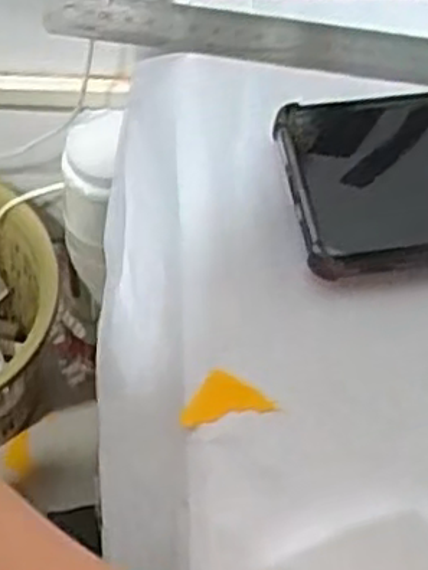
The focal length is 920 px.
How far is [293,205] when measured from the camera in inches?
14.91

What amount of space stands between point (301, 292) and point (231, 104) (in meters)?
0.10

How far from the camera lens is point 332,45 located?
17.12 inches

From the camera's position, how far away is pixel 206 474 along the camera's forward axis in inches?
13.31

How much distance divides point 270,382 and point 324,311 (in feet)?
0.12

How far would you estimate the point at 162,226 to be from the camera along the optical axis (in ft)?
1.37

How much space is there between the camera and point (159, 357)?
38.8 cm

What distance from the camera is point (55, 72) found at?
2.516ft

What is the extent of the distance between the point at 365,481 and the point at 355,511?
0.01m

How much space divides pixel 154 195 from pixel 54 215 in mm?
580

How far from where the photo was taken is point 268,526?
0.33 m

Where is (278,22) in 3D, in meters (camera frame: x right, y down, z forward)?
(0.029, -0.122, 0.432)

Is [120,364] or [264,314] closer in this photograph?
[264,314]

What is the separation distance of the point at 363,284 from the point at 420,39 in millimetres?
135

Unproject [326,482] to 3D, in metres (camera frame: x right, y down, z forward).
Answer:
(0.040, 0.072, 0.337)

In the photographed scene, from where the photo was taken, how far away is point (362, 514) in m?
0.33

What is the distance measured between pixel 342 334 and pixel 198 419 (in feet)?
0.22

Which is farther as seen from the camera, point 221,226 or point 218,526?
point 221,226

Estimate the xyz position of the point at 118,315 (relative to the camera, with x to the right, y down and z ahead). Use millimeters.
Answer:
(-46, 15, 440)

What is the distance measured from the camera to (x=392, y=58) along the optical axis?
0.43 m
